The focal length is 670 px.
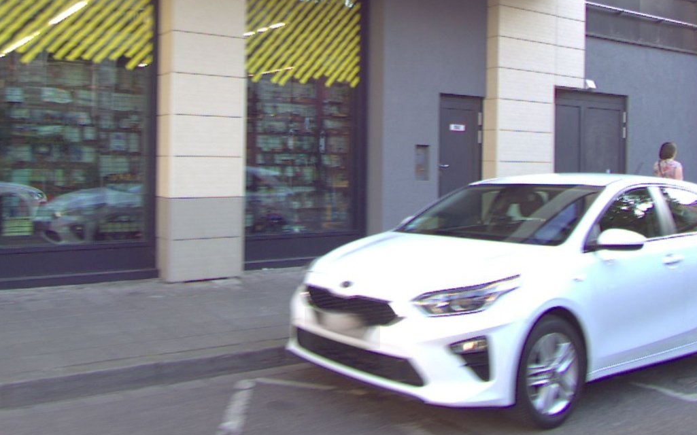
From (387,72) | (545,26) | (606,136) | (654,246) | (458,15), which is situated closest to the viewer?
(654,246)

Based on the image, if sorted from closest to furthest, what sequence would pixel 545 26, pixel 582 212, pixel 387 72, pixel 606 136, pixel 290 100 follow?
pixel 582 212, pixel 387 72, pixel 545 26, pixel 606 136, pixel 290 100

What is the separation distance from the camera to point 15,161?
56.1ft

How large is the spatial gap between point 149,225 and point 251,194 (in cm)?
395

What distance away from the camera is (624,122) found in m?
12.2

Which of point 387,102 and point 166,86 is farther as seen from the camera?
point 387,102

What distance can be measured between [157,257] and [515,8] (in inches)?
248

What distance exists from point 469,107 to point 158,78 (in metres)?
4.82

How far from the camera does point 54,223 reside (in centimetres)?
930

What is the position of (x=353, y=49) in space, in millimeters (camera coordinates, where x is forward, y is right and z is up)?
(8710, 67, 2109)

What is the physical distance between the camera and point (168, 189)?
22.4 feet

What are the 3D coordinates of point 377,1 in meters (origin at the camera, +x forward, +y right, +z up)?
(8.64, 0.36, 2.70)

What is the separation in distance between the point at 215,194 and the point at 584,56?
7.07m

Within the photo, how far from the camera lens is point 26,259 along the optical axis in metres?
6.32

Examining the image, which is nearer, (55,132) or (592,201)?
(592,201)

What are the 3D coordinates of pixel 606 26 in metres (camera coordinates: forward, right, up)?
(11.76, 4.25, 3.09)

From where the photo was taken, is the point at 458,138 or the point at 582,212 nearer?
the point at 582,212

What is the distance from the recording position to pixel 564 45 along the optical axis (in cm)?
1071

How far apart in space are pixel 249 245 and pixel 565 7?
625 cm

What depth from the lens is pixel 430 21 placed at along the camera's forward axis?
9.12 metres

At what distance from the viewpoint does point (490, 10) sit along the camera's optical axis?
9695 millimetres

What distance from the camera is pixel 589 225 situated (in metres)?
4.50

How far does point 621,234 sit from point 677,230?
1.03 metres
